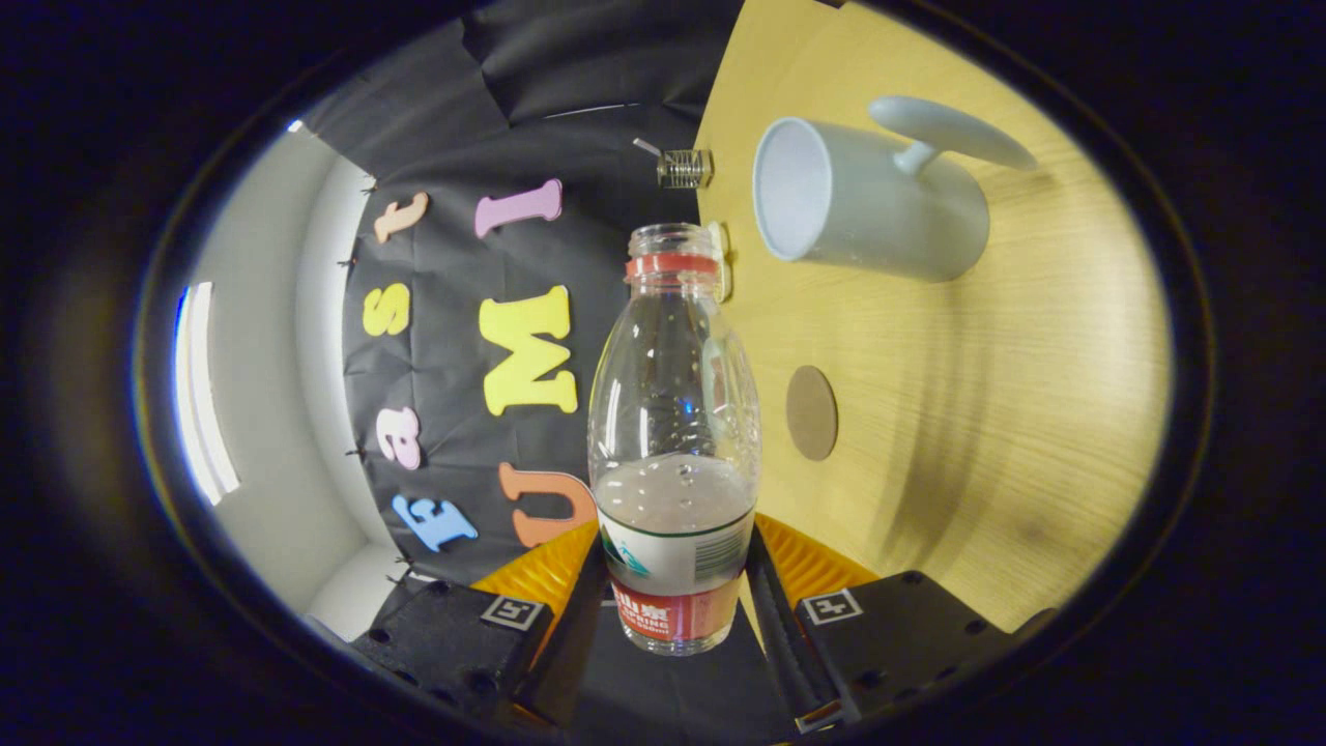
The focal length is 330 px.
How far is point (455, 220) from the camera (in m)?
0.708
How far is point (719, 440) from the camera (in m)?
0.097
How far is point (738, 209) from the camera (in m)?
0.409
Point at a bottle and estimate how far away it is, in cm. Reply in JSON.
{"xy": [674, 405], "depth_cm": 9.5}
